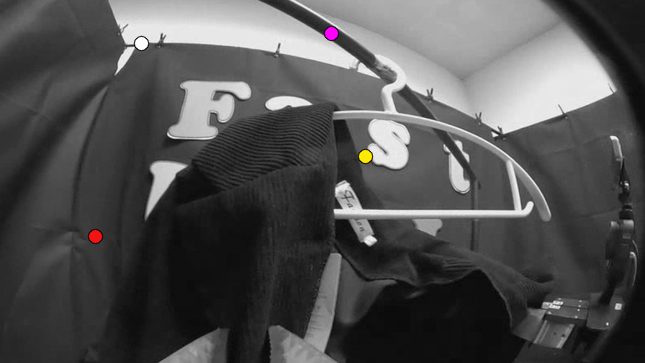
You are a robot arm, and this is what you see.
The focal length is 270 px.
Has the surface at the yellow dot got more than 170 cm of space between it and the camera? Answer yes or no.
no
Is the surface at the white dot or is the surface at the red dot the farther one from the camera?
I think the surface at the white dot.
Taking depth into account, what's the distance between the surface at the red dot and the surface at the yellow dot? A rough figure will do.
About 101 cm.
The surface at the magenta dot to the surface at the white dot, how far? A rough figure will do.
Around 123 cm.
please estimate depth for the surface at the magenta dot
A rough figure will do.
About 22 cm.
